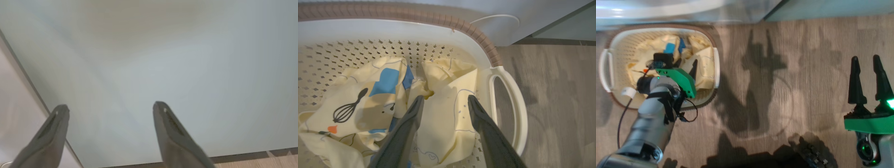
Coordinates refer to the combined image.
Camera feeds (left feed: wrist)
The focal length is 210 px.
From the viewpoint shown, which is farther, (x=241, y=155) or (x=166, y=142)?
(x=241, y=155)

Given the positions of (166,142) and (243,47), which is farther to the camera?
(243,47)

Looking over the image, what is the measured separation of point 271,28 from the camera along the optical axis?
23.0 cm

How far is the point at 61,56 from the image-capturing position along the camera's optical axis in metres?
0.21

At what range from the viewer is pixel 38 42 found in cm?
19.1

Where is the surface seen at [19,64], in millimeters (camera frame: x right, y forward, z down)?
(-144, 209, -22)

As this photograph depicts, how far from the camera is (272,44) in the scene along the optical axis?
245 mm

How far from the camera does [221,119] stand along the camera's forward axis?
0.33m

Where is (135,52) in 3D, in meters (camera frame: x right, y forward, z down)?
(-0.015, 0.220, -0.034)

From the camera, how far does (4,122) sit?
26.7 cm

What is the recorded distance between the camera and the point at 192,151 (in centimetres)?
7.8

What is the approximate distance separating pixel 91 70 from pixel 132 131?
0.14 m

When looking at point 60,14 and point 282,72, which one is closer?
point 60,14

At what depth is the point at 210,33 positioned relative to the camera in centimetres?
22.1

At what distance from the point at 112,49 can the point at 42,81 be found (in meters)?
0.09

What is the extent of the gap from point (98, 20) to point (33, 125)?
0.646 ft

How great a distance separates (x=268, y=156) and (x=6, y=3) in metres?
0.58
